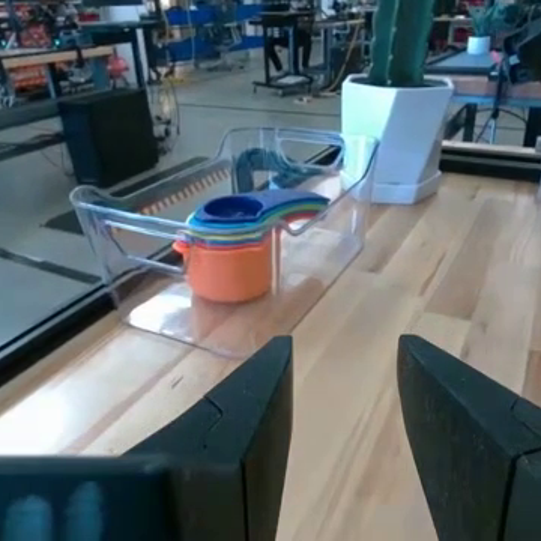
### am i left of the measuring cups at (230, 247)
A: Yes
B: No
B

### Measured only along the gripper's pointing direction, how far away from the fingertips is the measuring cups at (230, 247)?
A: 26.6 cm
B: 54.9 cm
A

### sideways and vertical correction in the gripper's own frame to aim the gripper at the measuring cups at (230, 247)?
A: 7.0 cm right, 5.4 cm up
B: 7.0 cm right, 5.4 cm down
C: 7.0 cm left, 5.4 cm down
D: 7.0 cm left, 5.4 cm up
C

